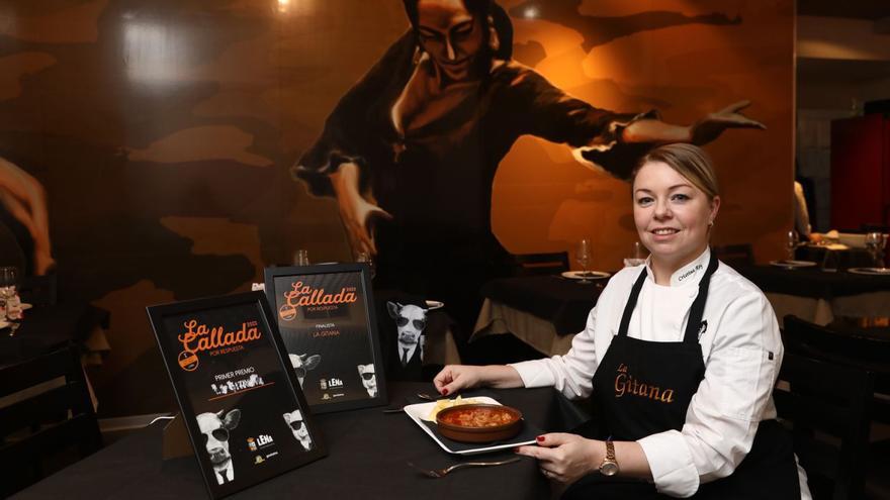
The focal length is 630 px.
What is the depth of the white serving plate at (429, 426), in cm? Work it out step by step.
Edge pixels: (402, 409), (539, 433)
Real size ≈ 30.1 cm
Size in the image = √((539 − 402)² + (433 − 409)²) = 139 px
Distance from the camera = focal length × real size ÷ size in the image = 630 × 30.1 ÷ 139 = 136.4 cm
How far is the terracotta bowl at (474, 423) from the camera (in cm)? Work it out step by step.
Edge pixels: (435, 423), (523, 423)
Real size ≈ 17.3 cm
Size in the image = 523 − 435 = 88 px
Distance from the camera = focal length × real size ÷ size in the image = 630 × 17.3 ÷ 88 = 123.9 cm
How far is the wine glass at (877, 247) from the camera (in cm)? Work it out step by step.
Edge pixels: (877, 231), (877, 266)
Real size ≈ 22.2 cm
Size in the image = 266 − 231 = 35 px
Distance from the camera = focal length × real size ÷ size in the image = 630 × 22.2 ÷ 35 = 399.6 cm
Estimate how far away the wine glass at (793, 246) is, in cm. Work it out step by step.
Edge pixels: (792, 230), (791, 259)
Real size ≈ 20.5 cm
Size in the image = √((792 − 791)² + (259 − 230)²) = 29 px
Distance from the camera = focal length × real size ÷ size in the image = 630 × 20.5 ÷ 29 = 445.3 cm
